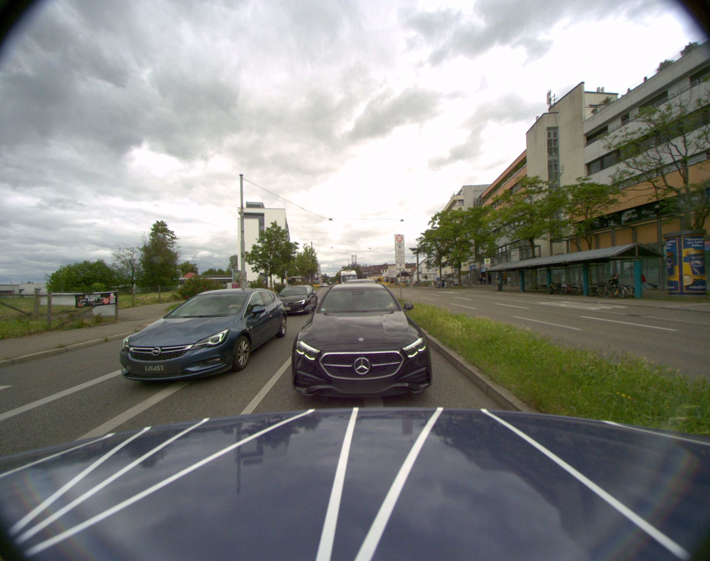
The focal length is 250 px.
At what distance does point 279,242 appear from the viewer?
96.6 feet

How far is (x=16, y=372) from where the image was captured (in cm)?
528

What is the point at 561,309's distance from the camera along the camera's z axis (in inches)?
570

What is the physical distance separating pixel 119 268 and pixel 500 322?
57.8 m

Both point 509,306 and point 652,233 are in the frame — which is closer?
point 509,306

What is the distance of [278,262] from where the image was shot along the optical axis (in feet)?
90.0

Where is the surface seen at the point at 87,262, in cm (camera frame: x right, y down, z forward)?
(-4117, -315, 3818)

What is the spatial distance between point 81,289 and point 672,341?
57.2m

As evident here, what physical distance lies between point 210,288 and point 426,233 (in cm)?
3685

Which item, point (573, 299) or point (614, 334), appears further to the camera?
point (573, 299)

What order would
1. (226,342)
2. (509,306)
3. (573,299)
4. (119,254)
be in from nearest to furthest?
(226,342), (509,306), (573,299), (119,254)

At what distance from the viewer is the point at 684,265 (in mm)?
14830

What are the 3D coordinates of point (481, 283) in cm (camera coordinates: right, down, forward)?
(2407, -5, 4790)

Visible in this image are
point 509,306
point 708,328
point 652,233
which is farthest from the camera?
point 652,233

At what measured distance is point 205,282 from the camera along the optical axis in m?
15.5

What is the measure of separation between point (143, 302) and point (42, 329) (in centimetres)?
1138

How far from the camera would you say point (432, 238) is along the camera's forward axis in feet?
133

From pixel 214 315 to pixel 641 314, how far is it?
18345 mm

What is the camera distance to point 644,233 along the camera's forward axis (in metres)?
23.7

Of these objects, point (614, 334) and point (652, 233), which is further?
point (652, 233)

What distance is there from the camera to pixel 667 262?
51.1 ft

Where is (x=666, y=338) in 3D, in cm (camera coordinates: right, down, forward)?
(901, 161, 724)

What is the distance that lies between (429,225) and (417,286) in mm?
15015
